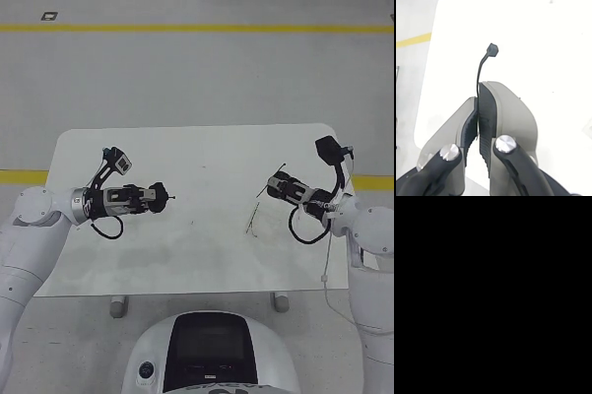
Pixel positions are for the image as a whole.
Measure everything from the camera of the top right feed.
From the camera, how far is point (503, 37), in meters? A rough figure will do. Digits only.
0.50
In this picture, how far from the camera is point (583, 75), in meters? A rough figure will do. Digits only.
0.35
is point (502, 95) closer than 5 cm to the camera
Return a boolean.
false
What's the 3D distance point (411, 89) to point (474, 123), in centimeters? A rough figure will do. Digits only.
256
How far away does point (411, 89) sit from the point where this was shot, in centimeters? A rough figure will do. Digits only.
246
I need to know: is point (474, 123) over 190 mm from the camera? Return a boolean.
false
